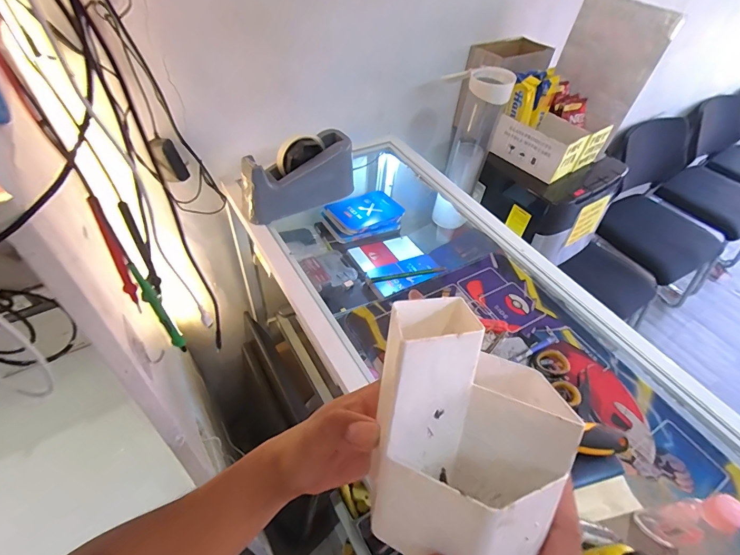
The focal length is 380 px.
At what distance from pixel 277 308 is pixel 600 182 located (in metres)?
0.87

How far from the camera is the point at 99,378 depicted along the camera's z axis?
0.73 m

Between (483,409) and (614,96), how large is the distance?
0.93 metres

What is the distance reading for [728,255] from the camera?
2.09m

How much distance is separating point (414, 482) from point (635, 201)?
6.542 ft

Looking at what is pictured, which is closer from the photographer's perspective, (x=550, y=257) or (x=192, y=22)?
(x=192, y=22)

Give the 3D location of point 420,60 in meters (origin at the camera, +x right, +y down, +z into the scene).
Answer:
(0.110, -0.477, 0.839)

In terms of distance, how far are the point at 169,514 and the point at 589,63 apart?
1103 millimetres

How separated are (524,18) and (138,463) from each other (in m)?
1.32

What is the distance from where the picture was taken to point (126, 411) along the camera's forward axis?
28.50 inches

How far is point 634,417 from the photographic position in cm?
45.8

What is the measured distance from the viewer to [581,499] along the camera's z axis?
389 millimetres

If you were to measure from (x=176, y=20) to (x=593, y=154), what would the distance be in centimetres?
88.6

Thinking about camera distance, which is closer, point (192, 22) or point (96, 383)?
point (192, 22)

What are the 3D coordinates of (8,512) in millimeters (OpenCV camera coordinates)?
(-635, 414, 656)

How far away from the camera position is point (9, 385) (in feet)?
2.31

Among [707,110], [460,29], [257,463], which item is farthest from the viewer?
[707,110]

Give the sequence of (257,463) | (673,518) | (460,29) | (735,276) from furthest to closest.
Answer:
(735,276), (460,29), (673,518), (257,463)

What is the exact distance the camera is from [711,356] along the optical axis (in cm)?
178.4

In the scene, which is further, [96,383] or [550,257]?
[550,257]

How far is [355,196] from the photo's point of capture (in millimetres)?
947

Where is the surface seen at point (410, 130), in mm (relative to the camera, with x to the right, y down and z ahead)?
(101, -369, 960)

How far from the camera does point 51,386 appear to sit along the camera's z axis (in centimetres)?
72.0
